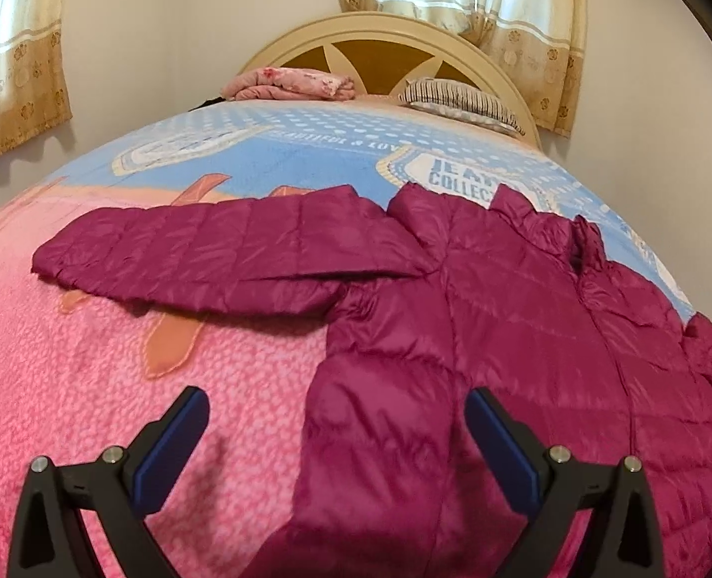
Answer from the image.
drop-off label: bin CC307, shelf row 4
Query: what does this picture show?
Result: a puffy quilted jacket laid out on a bed, with a gripper's jaws reaching in from the bottom of the frame.
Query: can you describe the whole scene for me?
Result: a magenta quilted jacket is spread out on a bed with a pink and blue printed cover, with two dark gripper jaws with blue pads in the foreground. at the head of the bed there's a folded pink blanket, a striped pillow and a rounded headboard. patterned curtains hang by the walls behind it.
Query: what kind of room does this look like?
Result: a bedroom
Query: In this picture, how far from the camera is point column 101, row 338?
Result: Roughly 14.6 cm from the viewpoint.
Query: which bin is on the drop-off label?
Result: bin CC307
